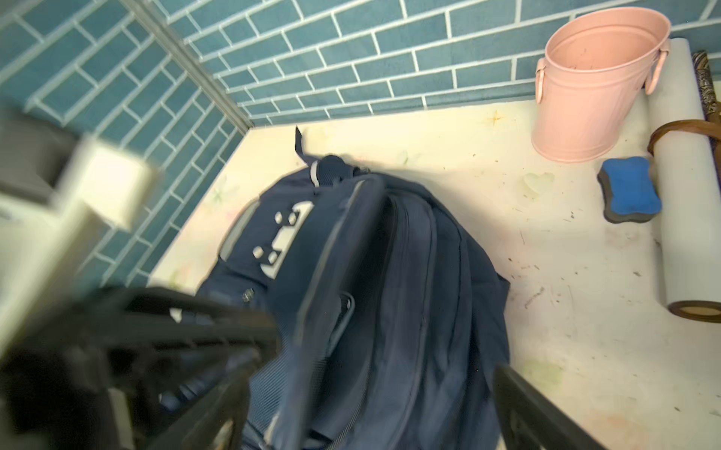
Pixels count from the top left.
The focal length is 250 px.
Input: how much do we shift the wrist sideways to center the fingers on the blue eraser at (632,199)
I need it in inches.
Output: 10.9 in to the right
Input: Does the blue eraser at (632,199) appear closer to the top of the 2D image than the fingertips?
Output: yes
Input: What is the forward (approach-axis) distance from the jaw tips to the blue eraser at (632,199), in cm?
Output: 18.4 cm
